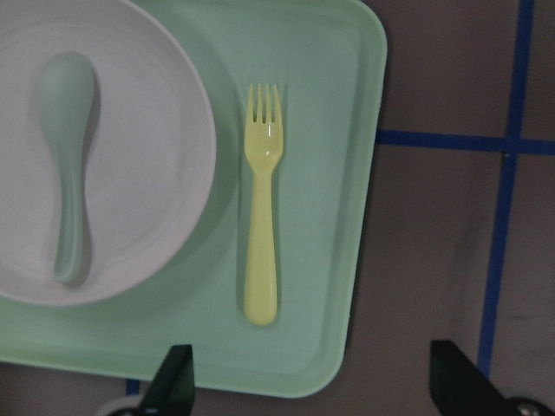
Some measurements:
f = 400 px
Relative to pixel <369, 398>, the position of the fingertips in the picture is higher.
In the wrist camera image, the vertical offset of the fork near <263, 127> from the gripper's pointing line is 10.0 centimeters up.
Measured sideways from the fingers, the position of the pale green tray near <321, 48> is 1.5 centimeters to the right.
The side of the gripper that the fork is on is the left.
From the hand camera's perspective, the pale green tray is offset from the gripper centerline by 15.2 centimeters up.
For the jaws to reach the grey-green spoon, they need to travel 14.6 centimeters to the left, 12.7 centimeters up and 10.2 centimeters forward.
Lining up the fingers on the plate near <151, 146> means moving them 9.7 centimeters to the left and 8.8 centimeters up.
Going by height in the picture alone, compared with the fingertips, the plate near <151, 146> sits higher.
